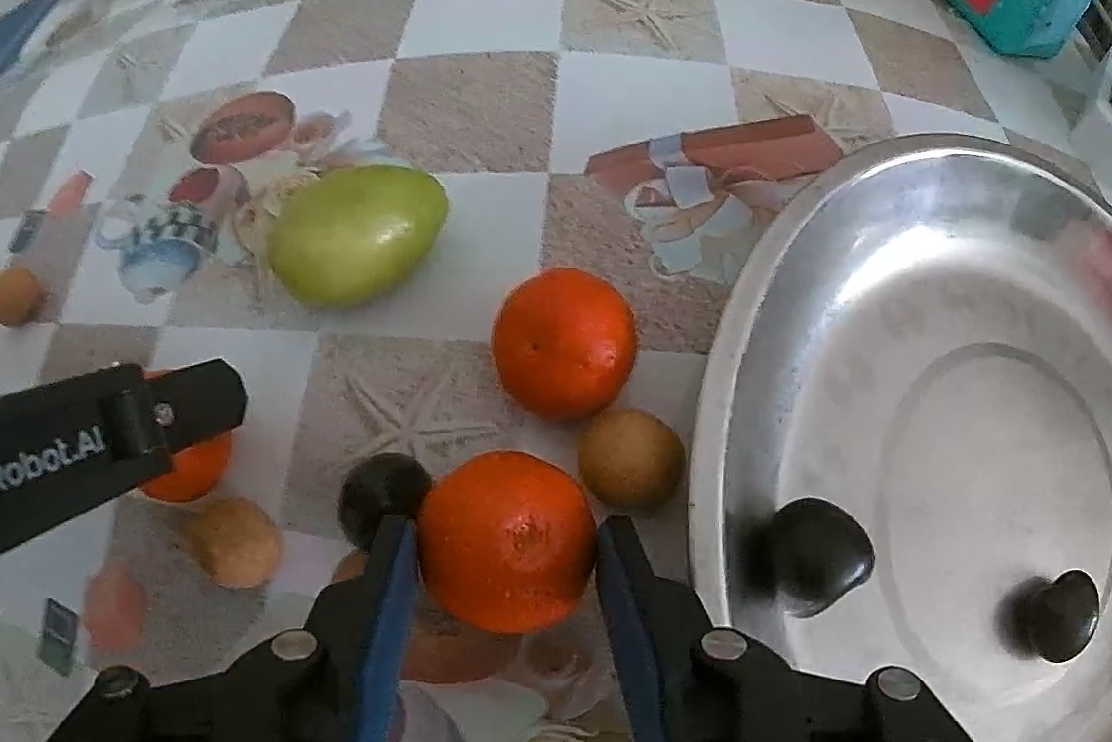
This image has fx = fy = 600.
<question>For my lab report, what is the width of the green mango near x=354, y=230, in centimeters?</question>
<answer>Around 5.3 centimeters across.</answer>
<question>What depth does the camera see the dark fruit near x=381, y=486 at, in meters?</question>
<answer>Its depth is about 0.140 meters.</answer>
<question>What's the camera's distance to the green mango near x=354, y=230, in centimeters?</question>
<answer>Roughly 15.5 centimeters from the viewpoint.</answer>
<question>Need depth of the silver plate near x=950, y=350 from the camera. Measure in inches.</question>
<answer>I'd say 5.9 inches.</answer>
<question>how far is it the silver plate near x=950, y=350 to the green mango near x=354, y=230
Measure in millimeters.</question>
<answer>I get 185 millimeters.</answer>
